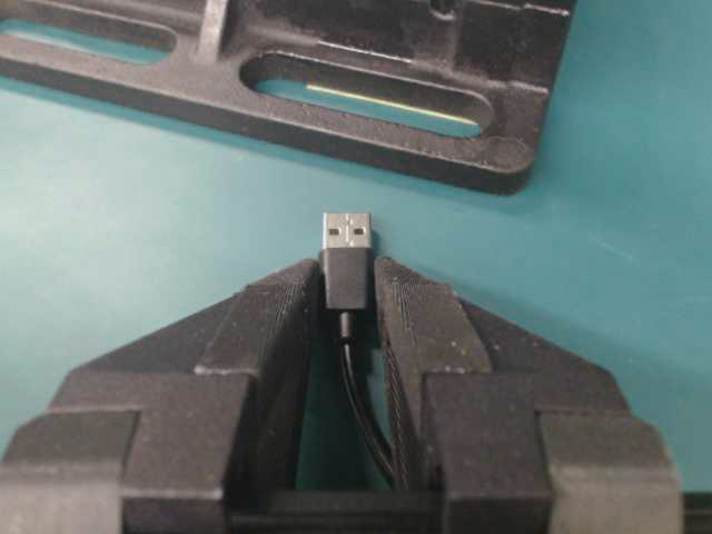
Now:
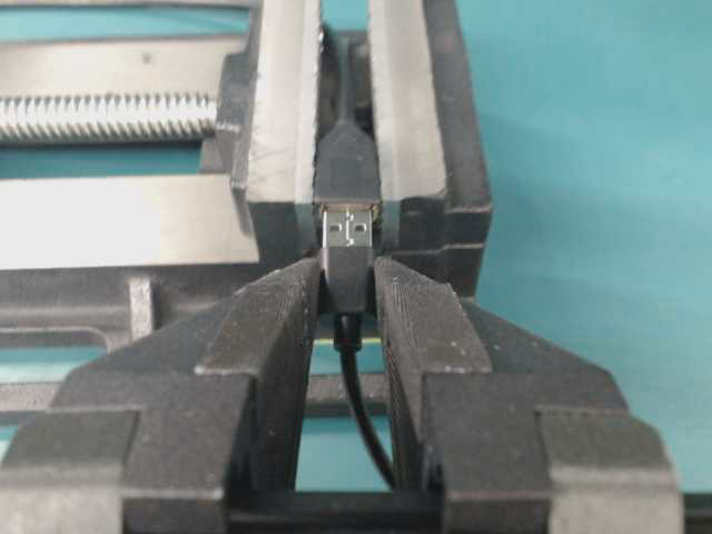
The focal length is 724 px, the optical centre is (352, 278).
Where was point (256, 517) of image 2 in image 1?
on the gripper
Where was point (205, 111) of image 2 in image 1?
out of view
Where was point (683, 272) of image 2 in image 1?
out of view
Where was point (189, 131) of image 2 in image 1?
out of view
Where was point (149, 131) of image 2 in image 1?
out of view
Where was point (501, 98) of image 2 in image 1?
out of view
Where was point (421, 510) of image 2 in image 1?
on the gripper
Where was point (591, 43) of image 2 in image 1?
out of view
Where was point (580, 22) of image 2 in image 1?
out of view
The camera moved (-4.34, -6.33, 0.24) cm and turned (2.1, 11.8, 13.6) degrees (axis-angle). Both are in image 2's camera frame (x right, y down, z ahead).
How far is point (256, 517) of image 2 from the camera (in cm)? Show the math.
Same point in image 1: it moves with the camera, so can't triangulate
Depth ≈ 7.5 cm
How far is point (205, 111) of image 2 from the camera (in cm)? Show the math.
Same point in image 1: out of view, so can't triangulate
Depth ≈ 21.3 cm
